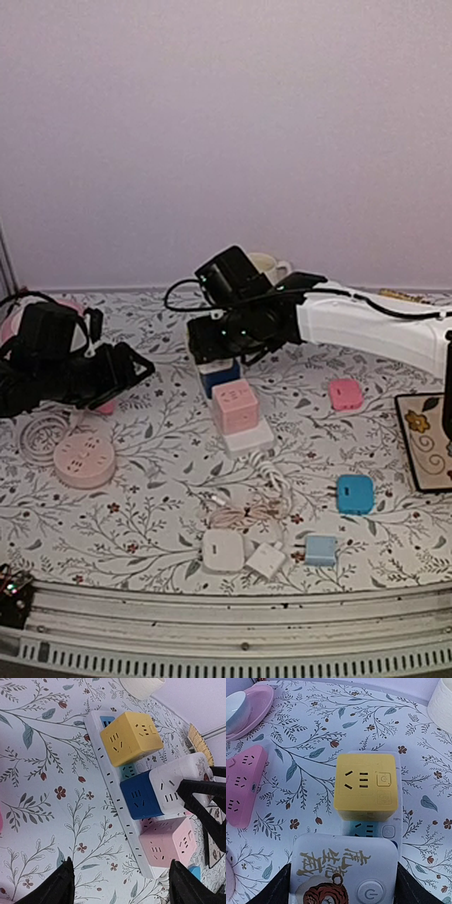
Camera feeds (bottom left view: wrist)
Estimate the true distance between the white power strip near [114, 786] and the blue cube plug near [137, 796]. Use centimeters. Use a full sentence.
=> The vector from the white power strip near [114, 786] to the blue cube plug near [137, 796] has a length of 4 centimeters.
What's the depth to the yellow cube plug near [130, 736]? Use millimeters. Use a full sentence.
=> Seen from the camera, the yellow cube plug near [130, 736] lies at a depth of 192 millimeters.
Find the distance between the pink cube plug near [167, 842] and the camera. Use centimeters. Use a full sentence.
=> The pink cube plug near [167, 842] sits 19 centimeters from the camera.
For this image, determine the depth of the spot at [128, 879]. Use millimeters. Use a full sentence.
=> The estimated depth of the spot at [128, 879] from the camera is 237 millimeters.
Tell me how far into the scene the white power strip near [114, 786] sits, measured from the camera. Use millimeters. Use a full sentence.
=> The range from the camera to the white power strip near [114, 786] is 239 millimeters.
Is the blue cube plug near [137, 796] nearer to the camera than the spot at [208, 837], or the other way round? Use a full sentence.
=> Looking at the spot at [208, 837] and the blue cube plug near [137, 796], the camera sits closer to the blue cube plug near [137, 796].
